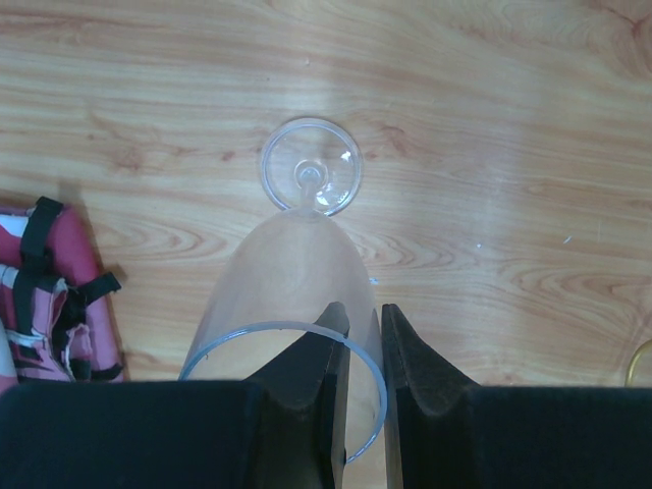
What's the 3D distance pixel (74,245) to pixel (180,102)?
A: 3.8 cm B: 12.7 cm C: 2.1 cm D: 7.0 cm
B: 12.7 cm
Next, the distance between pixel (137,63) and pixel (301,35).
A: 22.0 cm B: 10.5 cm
B: 10.5 cm
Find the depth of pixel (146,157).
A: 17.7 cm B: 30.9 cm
B: 30.9 cm
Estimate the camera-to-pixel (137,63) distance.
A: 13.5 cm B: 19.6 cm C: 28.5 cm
C: 28.5 cm
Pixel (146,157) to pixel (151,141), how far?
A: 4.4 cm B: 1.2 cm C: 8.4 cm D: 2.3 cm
B: 1.2 cm
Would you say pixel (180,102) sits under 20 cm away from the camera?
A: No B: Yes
A: No
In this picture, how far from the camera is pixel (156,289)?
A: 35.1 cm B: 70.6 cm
A: 35.1 cm
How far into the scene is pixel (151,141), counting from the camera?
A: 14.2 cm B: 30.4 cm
B: 30.4 cm
